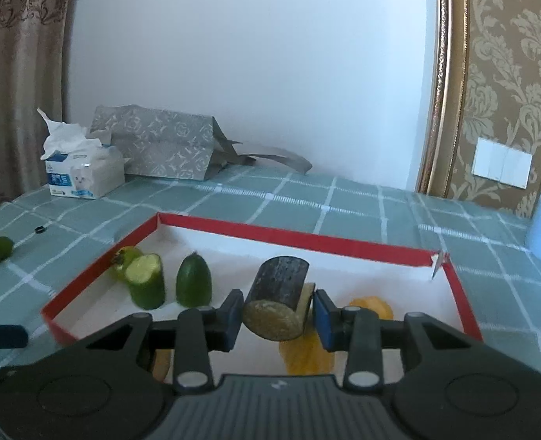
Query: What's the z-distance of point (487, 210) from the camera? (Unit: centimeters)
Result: 49.1 cm from the camera.
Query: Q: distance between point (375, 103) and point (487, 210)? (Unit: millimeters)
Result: About 371 mm.
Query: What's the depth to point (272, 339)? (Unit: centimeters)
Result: I'd estimate 12.7 cm.
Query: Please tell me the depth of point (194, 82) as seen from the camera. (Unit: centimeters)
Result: Estimated at 76.0 cm.
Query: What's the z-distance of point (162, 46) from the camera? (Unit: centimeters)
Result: Roughly 73.8 cm.
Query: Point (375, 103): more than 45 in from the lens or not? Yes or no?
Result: no
